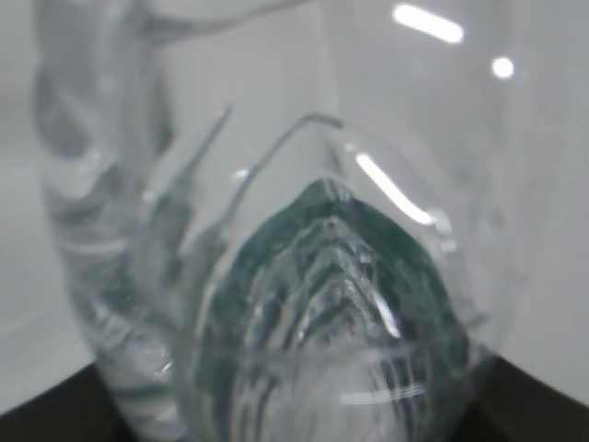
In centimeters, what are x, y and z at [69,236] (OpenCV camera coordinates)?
(-11.7, 1.6, 23.4)

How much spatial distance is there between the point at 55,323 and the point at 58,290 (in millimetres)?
17

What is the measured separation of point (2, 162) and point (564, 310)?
364 mm

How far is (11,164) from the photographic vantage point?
0.207 metres

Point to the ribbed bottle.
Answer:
(314,305)

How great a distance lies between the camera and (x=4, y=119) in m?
0.203

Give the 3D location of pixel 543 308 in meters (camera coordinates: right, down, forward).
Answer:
(0.180, 0.076, 0.333)

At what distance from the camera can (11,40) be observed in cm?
20.5

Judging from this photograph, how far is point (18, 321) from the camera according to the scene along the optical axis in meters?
0.212

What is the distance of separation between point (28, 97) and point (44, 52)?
0.082 ft

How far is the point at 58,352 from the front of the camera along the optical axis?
0.767 ft

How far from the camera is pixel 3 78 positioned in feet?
0.665

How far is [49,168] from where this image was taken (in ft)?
0.737

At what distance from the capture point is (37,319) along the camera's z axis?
0.221m
